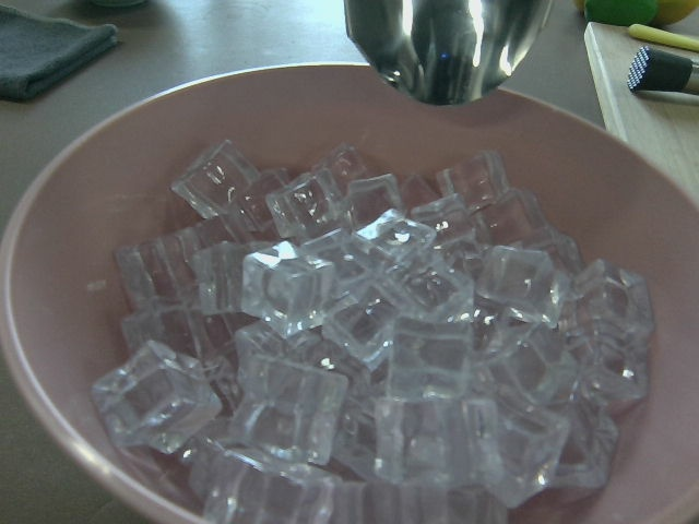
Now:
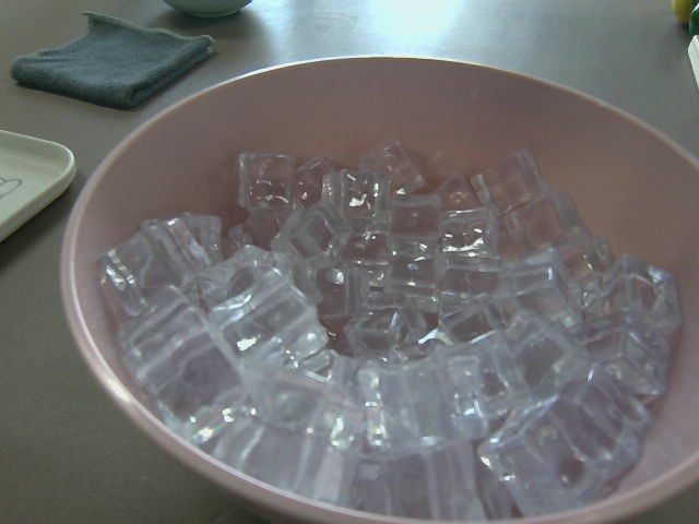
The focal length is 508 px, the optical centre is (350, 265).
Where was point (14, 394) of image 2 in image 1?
out of view
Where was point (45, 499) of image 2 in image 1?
out of view
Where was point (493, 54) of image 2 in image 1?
hidden
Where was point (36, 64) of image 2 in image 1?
out of view
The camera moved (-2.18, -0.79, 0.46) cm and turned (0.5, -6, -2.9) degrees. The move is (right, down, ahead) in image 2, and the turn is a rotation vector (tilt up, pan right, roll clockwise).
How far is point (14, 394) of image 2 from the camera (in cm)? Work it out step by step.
Same point in image 1: out of view, so can't triangulate
Estimated depth ≈ 21.4 cm
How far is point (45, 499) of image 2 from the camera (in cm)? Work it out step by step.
Same point in image 1: out of view, so can't triangulate
Estimated depth ≈ 18.4 cm
